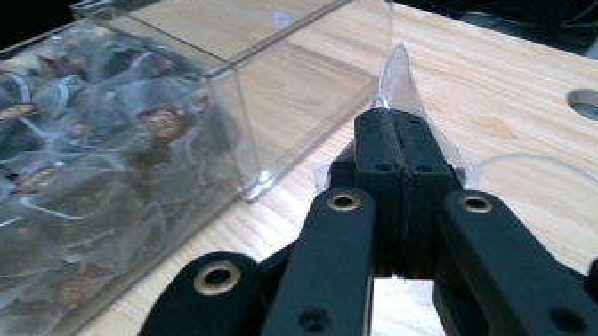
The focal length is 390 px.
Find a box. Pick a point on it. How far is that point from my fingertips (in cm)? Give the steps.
Where the fingertips would meet: pixel (385, 159), depth: about 11.2 cm
Box: pixel (161, 107), depth: about 21.2 cm
Forward = object depth - fingertip depth = 21.2 - 11.2 = 10.0 cm
Right of the fingertips: about -11.6 cm
Down from the fingertips: about -2.1 cm
Straight-line distance = sqrt(forward^2 + right^2 + down^2) = sqrt(10.0^2 + (-11.6)^2 + (-2.1)^2) = 15.5 cm
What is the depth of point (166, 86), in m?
0.22
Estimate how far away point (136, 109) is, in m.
0.21
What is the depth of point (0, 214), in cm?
16.7
